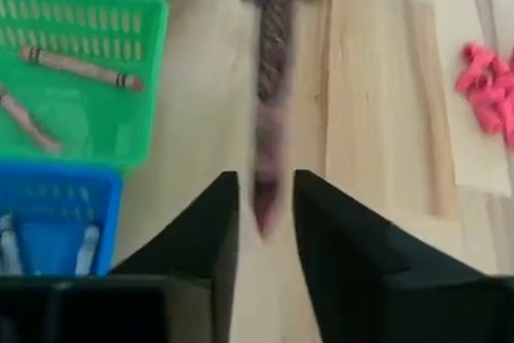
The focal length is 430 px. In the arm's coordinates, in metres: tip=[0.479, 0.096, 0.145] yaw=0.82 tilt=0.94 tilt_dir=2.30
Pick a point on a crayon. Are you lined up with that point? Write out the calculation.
Crayon: pixel (38, 57)
Going straight down, the gripper lands at: (214, 292)
Gap right in the picture: about -0.125 m
Gap up in the picture: about 0.143 m
Picture right, in the arm's axes = (cos(yaw), sin(yaw)) = (cos(0.82), sin(0.82)) = (0.682, 0.731)
Picture up, in the arm's axes = (-sin(yaw), cos(yaw)) = (-0.731, 0.682)
Move = gap right * picture right + gap up * picture up = -0.125 * (0.682, 0.731) + 0.143 * (-0.731, 0.682) = (-0.190, 0.006) m
Target = tip + move = (0.479, 0.096) + (-0.190, 0.006) = (0.289, 0.102) m
Length of the move = sqrt((-0.190)^2 + 0.006^2) = 0.190 m
Lined up (within 0.02 m)? 0.190 >= 0.02, so no
